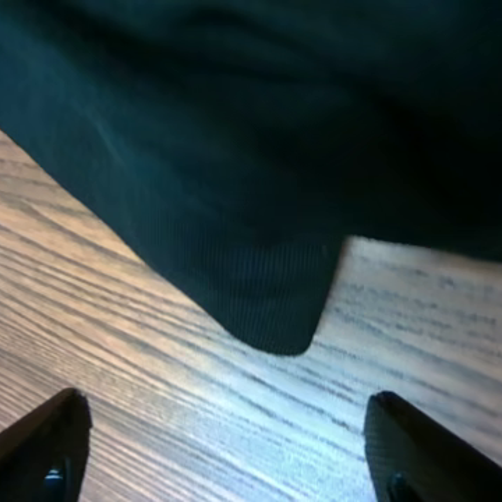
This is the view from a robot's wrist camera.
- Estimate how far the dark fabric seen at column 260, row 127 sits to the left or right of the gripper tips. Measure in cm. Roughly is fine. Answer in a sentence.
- The lateral move that lines the hand up with the dark fabric seen at column 260, row 127 is 1 centimeter right.
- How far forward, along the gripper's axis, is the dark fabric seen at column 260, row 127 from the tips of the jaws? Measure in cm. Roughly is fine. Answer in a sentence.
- Measured along the approach axis, the fingertips are short of the dark fabric seen at column 260, row 127 by 6 centimeters.
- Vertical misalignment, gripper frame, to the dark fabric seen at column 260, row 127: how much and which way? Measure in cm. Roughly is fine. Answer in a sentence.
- In the end effector's frame, the dark fabric seen at column 260, row 127's up/down displacement from the approach line is 5 centimeters up.
